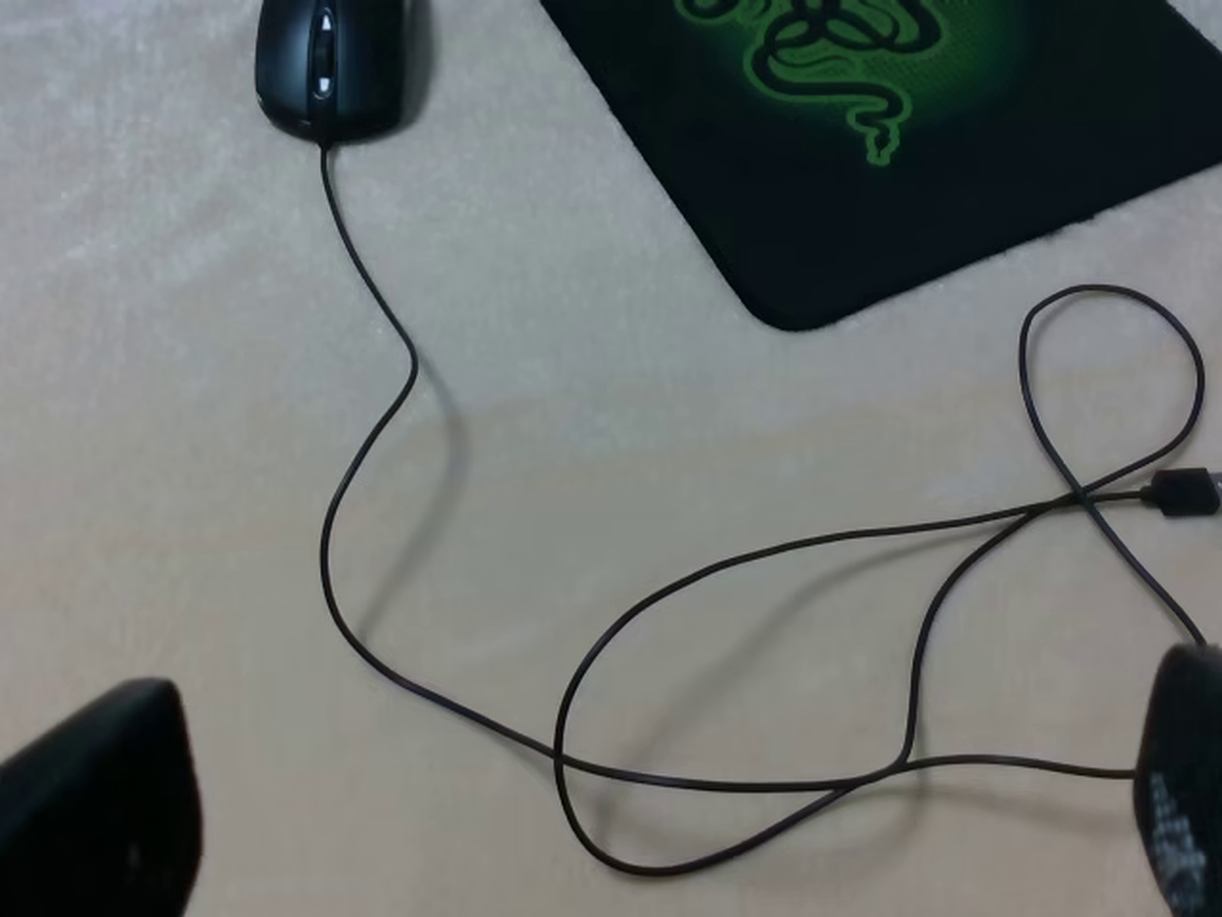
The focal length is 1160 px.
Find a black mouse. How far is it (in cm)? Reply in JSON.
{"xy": [329, 56], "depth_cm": 45.5}
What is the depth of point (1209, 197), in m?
0.453
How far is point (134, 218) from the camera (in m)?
0.442
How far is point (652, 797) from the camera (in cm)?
33.2
